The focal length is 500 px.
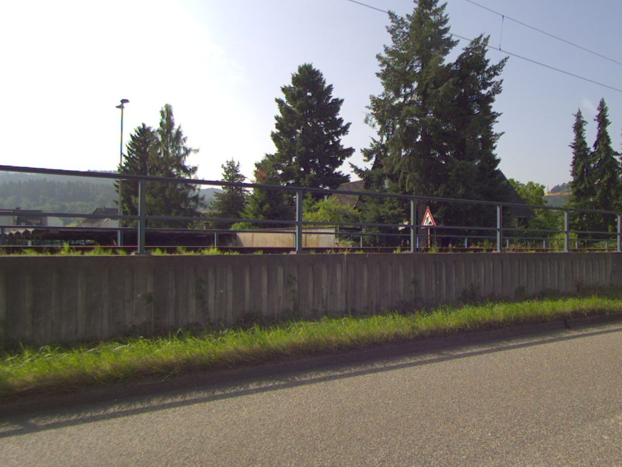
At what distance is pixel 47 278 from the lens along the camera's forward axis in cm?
578

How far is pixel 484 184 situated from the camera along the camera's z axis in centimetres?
3497

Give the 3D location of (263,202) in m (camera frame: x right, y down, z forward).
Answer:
(-4.47, -2.86, 46.83)

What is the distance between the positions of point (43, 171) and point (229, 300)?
109 inches

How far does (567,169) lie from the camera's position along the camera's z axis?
49.9 metres

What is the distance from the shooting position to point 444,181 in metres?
31.4

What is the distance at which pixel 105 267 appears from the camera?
6140 millimetres

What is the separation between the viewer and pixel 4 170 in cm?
574

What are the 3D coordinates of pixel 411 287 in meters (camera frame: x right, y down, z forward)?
(1.78, 0.92, 8.71)

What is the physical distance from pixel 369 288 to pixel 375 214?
24620 millimetres

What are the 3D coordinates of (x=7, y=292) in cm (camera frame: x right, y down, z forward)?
(-340, 63, 561)

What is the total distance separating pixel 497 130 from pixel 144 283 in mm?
32306

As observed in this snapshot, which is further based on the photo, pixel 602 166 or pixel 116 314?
pixel 602 166

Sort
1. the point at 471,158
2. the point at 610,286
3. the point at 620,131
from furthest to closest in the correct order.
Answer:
1. the point at 620,131
2. the point at 471,158
3. the point at 610,286

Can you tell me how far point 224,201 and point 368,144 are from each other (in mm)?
29347

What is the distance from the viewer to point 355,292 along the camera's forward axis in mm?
8075

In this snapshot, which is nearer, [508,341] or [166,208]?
[508,341]

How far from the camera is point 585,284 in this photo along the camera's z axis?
1138 centimetres

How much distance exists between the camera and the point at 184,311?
6.63 meters

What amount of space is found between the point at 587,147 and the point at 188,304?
171 feet

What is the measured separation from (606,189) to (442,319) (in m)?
48.4

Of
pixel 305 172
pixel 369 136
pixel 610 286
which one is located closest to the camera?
pixel 610 286

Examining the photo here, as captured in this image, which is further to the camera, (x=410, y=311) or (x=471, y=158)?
(x=471, y=158)
